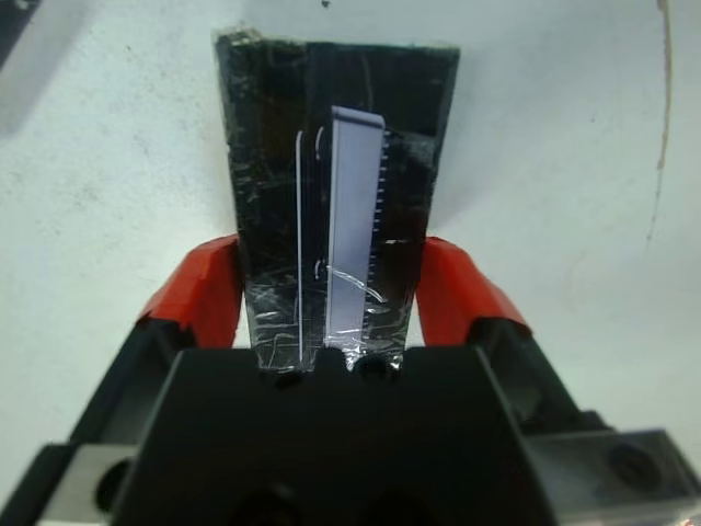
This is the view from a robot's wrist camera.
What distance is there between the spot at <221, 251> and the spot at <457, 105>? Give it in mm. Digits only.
88
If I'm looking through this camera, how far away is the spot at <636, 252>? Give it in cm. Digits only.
14.3
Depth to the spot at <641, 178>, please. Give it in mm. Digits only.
125
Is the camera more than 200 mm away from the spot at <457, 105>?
no
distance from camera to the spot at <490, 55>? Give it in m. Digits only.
0.100
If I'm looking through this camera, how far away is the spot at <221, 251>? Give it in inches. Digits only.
4.0
